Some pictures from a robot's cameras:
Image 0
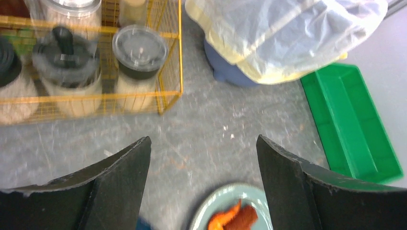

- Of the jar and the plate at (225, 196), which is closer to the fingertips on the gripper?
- the jar
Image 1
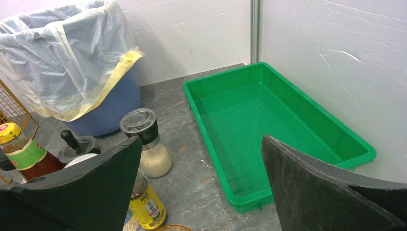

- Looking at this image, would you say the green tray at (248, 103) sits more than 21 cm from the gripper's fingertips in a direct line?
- yes
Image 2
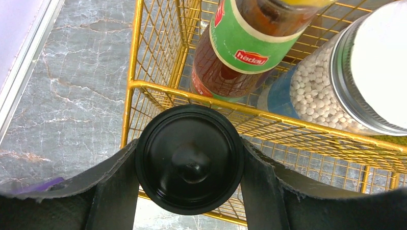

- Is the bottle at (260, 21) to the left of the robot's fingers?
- no
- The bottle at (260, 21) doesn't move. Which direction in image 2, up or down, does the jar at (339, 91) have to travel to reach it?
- up
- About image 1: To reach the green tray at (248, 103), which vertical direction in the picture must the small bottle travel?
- up
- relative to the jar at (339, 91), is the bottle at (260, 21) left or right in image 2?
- left
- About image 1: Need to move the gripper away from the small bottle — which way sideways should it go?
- right
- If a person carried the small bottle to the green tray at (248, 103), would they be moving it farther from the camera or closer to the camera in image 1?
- farther
